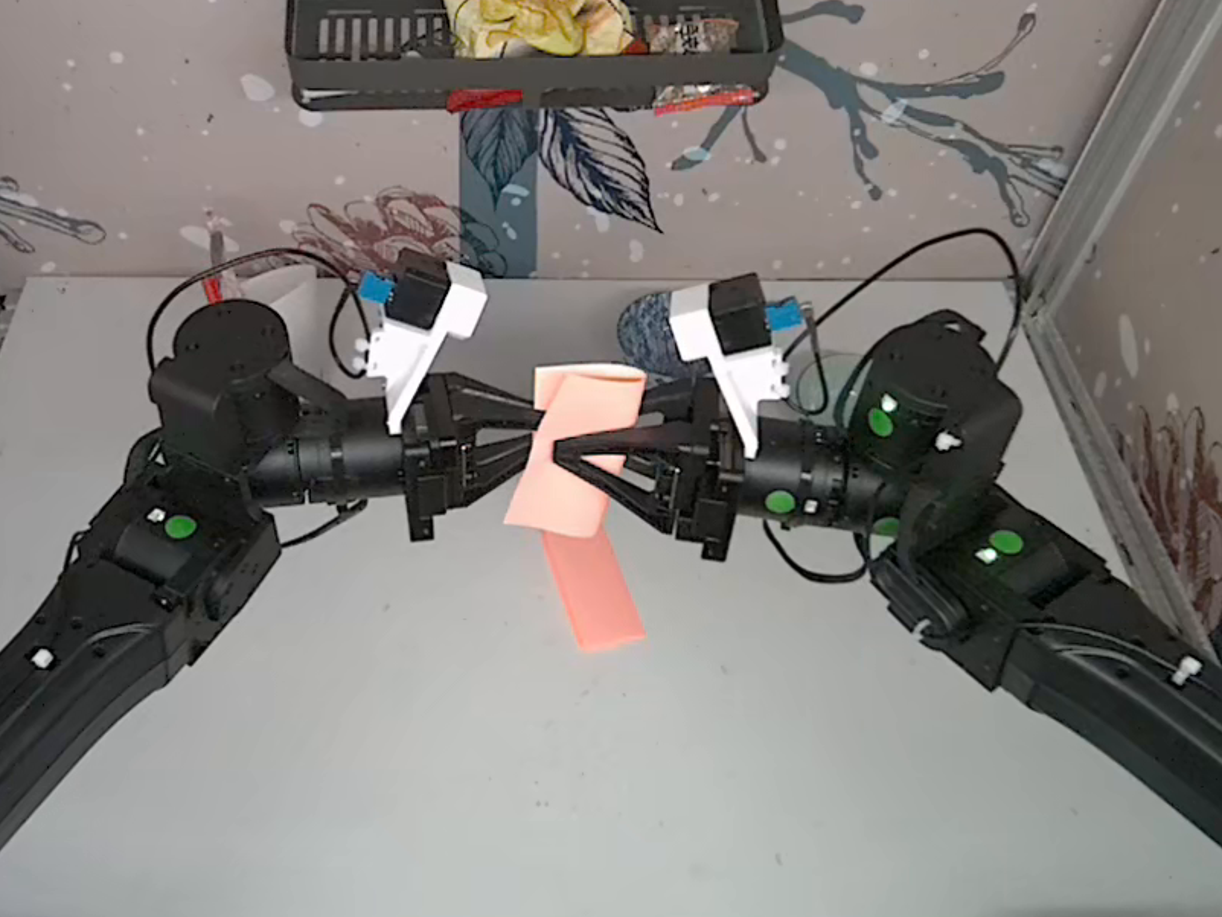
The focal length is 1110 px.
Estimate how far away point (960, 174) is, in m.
1.199
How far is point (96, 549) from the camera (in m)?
0.546
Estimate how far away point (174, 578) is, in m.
0.542
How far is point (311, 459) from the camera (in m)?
0.598
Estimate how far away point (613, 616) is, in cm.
100.6
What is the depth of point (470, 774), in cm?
88.9
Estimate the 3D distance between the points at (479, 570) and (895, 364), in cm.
52.4
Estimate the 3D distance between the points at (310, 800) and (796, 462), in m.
0.502
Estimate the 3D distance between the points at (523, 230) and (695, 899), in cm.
69.8
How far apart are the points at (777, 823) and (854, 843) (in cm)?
6.0
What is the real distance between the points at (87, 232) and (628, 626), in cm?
71.9
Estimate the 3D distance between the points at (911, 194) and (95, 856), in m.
1.029
